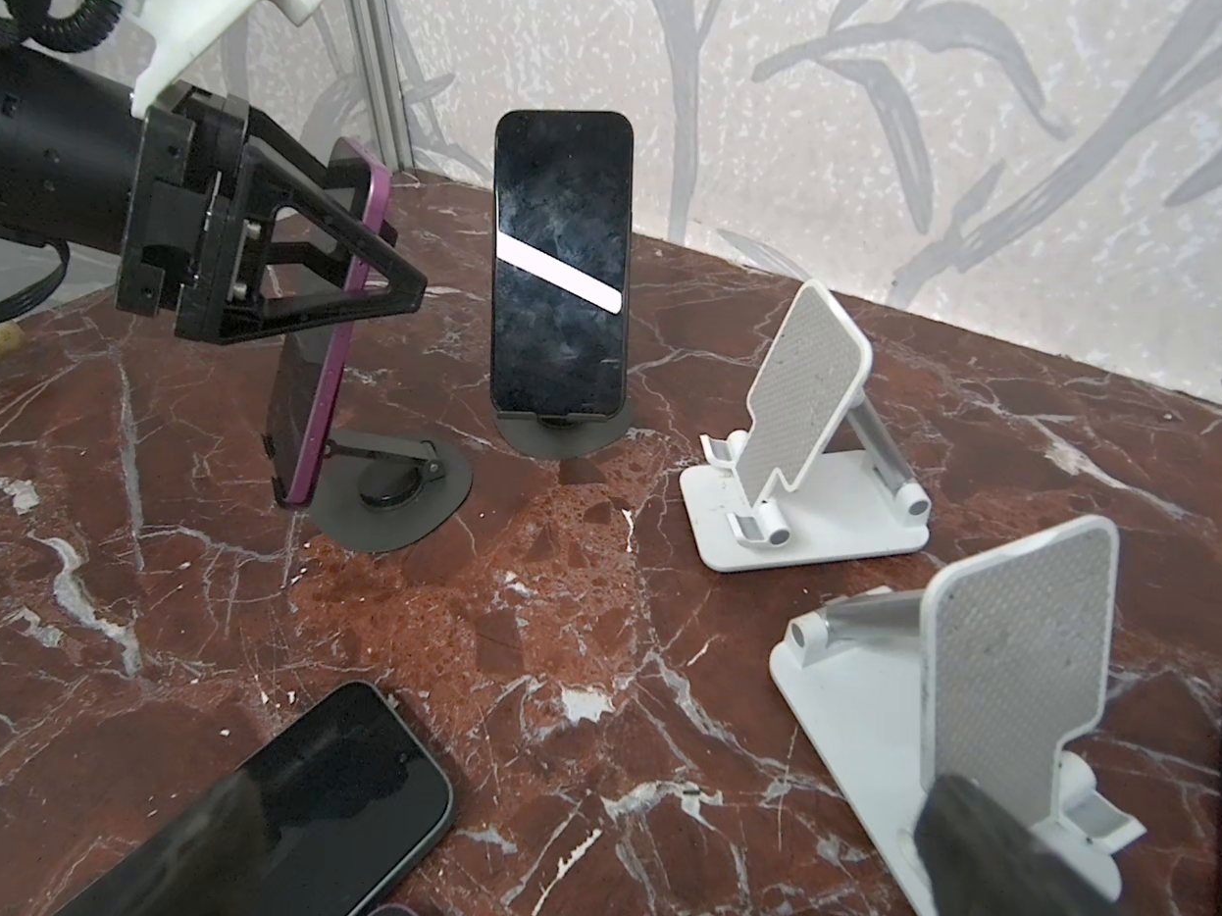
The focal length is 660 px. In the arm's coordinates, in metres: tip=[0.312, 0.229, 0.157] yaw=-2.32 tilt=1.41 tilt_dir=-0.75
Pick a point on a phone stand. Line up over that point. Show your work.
Phone stand: pixel (780, 501)
Going straight down, the gripper lands: below the picture
Offset right in the picture ~ 0.082 m
Offset up in the picture ~ 0.180 m
Picture right, in the arm's axes = (cos(yaw), sin(yaw)) = (cos(-2.32), sin(-2.32)) = (-0.681, -0.732)
Picture up, in the arm's axes = (-sin(yaw), cos(yaw)) = (0.732, -0.681)
Move = offset right * picture right + offset up * picture up = 0.082 * (-0.681, -0.732) + 0.180 * (0.732, -0.681) = (0.076, -0.183) m
Target = tip + move = (0.312, 0.229) + (0.076, -0.183) = (0.388, 0.046) m
Length of the move = sqrt(0.076**2 + (-0.183)**2) = 0.198 m
Already lined up (within 0.02 m)? 0.198 >= 0.02, so no
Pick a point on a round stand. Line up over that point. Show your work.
Round stand: pixel (551, 439)
Going straight down, the gripper lands: below the picture
Offset right in the picture ~ -0.028 m
Offset up in the picture ~ 0.264 m
Picture right, in the arm's axes = (cos(yaw), sin(yaw)) = (cos(-2.32), sin(-2.32)) = (-0.681, -0.732)
Picture up, in the arm's axes = (-sin(yaw), cos(yaw)) = (0.732, -0.681)
Move = offset right * picture right + offset up * picture up = -0.028 * (-0.681, -0.732) + 0.264 * (0.732, -0.681) = (0.212, -0.159) m
Target = tip + move = (0.312, 0.229) + (0.212, -0.159) = (0.524, 0.070) m
Length of the move = sqrt(0.212**2 + (-0.159)**2) = 0.265 m
Already lined up (within 0.02 m)? 0.265 >= 0.02, so no
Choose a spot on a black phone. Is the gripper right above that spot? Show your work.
Black phone: pixel (564, 154)
Going straight down, the gripper lands: below the picture
Offset right in the picture ~ -0.013 m
Offset up in the picture ~ 0.303 m
Picture right, in the arm's axes = (cos(yaw), sin(yaw)) = (cos(-2.32), sin(-2.32)) = (-0.681, -0.732)
Picture up, in the arm's axes = (-sin(yaw), cos(yaw)) = (0.732, -0.681)
Move = offset right * picture right + offset up * picture up = -0.013 * (-0.681, -0.732) + 0.303 * (0.732, -0.681) = (0.231, -0.197) m
Target = tip + move = (0.312, 0.229) + (0.231, -0.197) = (0.543, 0.032) m
Length of the move = sqrt(0.231**2 + (-0.197)**2) = 0.304 m
Lined up (within 0.02 m)? 0.304 >= 0.02, so no
